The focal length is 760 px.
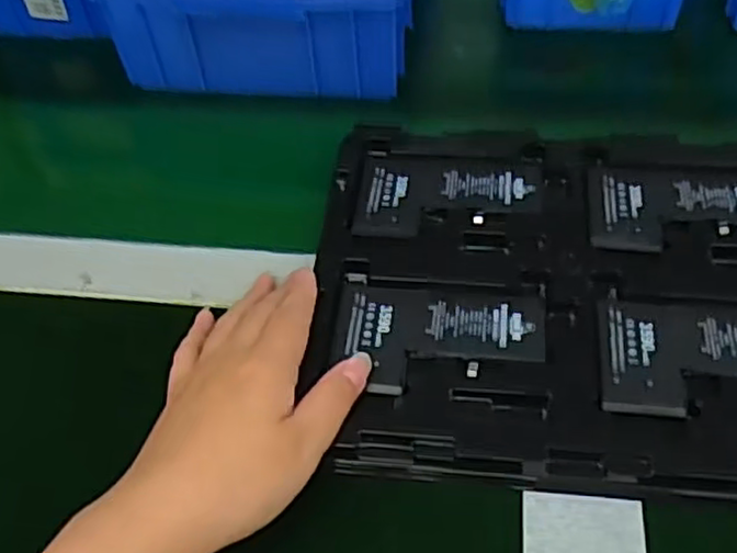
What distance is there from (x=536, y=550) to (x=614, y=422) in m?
0.065

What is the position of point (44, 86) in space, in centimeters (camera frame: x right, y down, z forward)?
(-27.7, -16.3, 65.2)

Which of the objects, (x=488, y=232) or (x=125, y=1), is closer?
(x=488, y=232)

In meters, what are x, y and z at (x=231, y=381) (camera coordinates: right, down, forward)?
(-0.058, 0.045, 0.326)

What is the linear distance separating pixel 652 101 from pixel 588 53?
0.063 metres

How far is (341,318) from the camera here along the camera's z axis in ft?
1.253

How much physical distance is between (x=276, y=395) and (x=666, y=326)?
19.0 centimetres

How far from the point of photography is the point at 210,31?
1.671 ft

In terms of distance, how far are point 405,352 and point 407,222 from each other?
88 mm

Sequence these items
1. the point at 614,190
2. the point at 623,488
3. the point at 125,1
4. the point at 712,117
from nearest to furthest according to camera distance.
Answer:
the point at 623,488 → the point at 614,190 → the point at 125,1 → the point at 712,117

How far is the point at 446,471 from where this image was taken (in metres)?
0.326

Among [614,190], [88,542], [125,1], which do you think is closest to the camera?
[88,542]

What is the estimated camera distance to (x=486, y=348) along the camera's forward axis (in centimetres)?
36.8

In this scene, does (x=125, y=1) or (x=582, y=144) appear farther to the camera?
(x=125, y=1)

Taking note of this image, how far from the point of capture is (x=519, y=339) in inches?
14.55

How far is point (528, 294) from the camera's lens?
38.5 cm

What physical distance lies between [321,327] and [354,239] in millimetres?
62

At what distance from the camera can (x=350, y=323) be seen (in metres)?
0.380

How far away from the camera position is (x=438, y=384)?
355 millimetres

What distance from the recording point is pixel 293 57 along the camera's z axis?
20.07 inches

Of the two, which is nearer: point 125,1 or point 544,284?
point 544,284

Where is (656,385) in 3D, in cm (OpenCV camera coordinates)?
(13.1, 5.0, 34.8)

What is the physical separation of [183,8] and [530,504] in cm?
37.6
